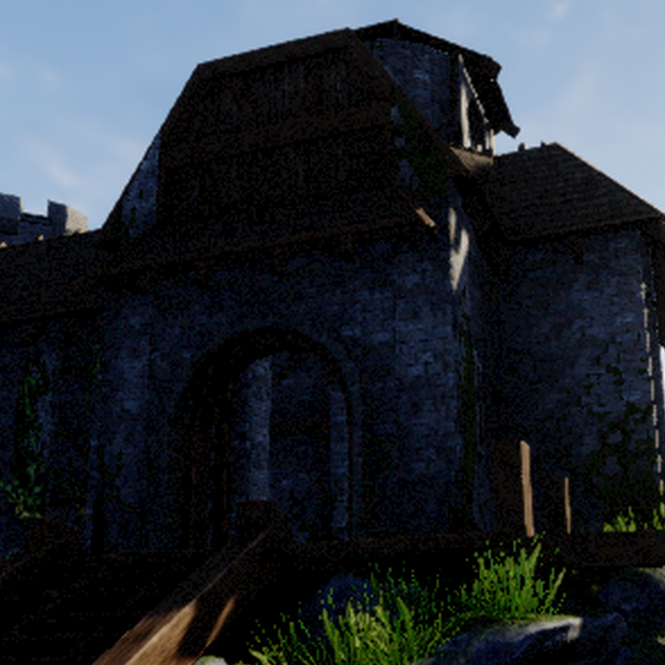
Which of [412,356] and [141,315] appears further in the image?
[141,315]

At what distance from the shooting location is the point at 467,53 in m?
17.9

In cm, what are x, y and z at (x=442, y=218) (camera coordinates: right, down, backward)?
(179, -177, -1168)

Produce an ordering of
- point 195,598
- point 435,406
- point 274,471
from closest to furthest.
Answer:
1. point 195,598
2. point 435,406
3. point 274,471

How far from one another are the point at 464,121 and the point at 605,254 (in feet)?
18.6

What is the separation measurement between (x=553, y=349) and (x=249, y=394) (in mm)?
6478

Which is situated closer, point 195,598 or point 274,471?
point 195,598

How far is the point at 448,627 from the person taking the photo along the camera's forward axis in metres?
5.93

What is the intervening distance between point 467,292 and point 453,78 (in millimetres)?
7739

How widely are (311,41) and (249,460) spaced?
7967 mm

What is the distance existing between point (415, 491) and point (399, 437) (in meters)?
0.87

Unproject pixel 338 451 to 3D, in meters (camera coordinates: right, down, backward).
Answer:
(0.24, 3.35, -20.44)

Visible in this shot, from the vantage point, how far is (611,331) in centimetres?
1287

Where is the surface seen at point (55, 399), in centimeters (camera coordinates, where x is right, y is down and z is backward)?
(-604, 164, -1805)

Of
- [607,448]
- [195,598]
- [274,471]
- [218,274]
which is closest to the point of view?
[195,598]

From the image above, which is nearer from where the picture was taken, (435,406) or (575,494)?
(435,406)

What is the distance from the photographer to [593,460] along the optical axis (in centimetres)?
1228

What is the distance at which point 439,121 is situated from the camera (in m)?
17.2

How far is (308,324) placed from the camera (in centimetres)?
1192

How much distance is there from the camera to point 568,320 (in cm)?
1332

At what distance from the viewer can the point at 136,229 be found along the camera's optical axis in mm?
14353

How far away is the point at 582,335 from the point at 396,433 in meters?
4.54

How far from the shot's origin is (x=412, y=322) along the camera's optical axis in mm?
11342
